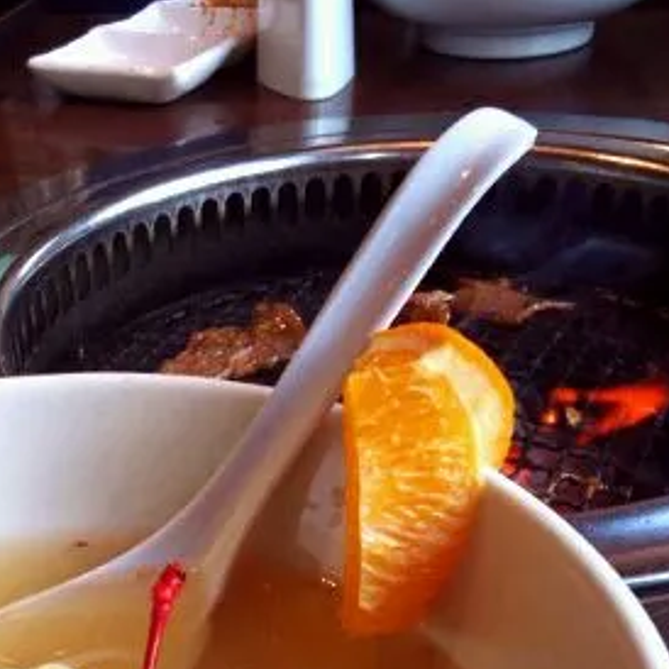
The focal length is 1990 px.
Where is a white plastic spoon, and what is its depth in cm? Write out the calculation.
Position in the image: (272, 426)
Edge pixels: (72, 655), (516, 118)
Span in the image = sqrt((516 - 72)**2 + (655 - 118)**2) = 697 px
True span ~ 12.5 cm
Distance = focal length * true span / span in the image = 1990 * 12.5 / 697 = 35.7 cm
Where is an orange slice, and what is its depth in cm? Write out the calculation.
Position in the image: (416, 467)
Edge pixels: (382, 631), (443, 325)
Span in the image = sqrt((443 - 382)**2 + (631 - 325)**2) = 312 px
True span ~ 4.9 cm
Distance = focal length * true span / span in the image = 1990 * 4.9 / 312 = 31.3 cm
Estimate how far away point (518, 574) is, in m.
0.30
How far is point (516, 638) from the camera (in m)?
0.31
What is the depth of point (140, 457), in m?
0.36
